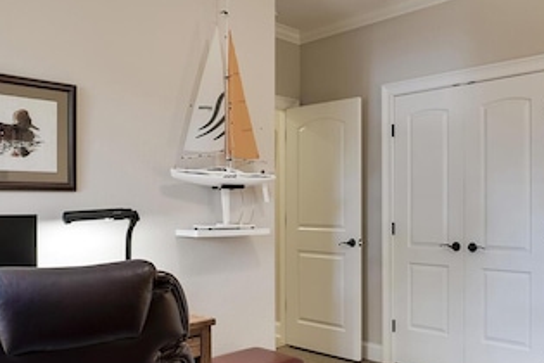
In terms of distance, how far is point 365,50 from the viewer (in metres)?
4.12

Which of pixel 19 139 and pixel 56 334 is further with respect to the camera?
pixel 19 139

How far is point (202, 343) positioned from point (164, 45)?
1.51 meters

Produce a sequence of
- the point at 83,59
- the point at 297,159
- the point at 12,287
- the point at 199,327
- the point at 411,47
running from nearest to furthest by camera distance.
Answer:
the point at 12,287
the point at 199,327
the point at 83,59
the point at 411,47
the point at 297,159

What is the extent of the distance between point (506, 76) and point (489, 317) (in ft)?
5.27

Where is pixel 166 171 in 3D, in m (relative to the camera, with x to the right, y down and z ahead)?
(-0.51, -0.04, 2.81)

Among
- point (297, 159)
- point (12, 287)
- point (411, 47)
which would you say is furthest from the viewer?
point (297, 159)

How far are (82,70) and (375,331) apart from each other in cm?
274

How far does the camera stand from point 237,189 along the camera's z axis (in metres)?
3.02

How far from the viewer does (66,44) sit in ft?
8.29

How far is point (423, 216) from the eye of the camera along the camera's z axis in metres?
3.69

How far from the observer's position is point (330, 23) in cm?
432

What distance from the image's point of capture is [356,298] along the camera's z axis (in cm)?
402

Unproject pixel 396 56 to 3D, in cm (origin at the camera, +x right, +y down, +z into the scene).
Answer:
(96, -95, 390)

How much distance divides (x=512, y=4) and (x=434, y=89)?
0.76m

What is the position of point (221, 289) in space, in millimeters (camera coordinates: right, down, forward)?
(-256, 599, 2968)

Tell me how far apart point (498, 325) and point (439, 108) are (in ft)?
5.14

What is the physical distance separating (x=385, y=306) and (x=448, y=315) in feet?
1.76

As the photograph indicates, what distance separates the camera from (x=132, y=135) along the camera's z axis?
2703 mm

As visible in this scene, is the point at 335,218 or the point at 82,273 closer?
the point at 82,273

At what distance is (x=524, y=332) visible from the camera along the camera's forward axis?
3.08 m

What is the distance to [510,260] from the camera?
3169 mm

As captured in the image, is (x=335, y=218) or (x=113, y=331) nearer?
(x=113, y=331)
